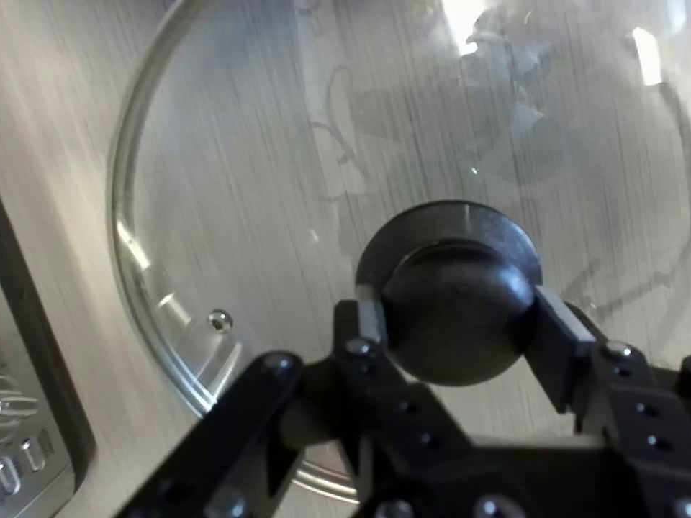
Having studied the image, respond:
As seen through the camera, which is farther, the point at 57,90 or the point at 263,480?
the point at 57,90

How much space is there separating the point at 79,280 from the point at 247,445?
0.236 m

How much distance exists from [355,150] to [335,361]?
0.461 ft

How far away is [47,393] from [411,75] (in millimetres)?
244

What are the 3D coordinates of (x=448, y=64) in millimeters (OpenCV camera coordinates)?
(44, -84, 227)

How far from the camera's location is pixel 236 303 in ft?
0.903

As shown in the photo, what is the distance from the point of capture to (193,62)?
246 mm

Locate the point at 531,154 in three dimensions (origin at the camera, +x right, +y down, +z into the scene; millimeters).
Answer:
(82, -46, 230)

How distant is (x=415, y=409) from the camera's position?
0.317 ft

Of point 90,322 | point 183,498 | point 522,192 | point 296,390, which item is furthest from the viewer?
point 90,322

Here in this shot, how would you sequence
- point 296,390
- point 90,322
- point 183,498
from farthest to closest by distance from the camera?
point 90,322 → point 296,390 → point 183,498

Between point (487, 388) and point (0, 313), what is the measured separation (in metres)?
0.243

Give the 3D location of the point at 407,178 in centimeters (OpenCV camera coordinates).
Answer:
(2.9, -3.7, 24.4)

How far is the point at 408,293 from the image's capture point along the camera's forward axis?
0.487 feet

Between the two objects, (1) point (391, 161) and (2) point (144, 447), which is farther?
(2) point (144, 447)

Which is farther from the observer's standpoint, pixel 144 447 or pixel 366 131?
pixel 144 447

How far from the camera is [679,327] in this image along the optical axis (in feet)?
0.773

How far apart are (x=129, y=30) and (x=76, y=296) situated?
0.469 feet

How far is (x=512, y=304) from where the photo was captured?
0.478ft

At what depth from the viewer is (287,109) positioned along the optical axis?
0.245 metres

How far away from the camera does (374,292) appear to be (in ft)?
0.526

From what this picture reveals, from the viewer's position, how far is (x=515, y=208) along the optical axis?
0.780 feet

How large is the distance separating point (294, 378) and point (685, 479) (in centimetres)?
7.2
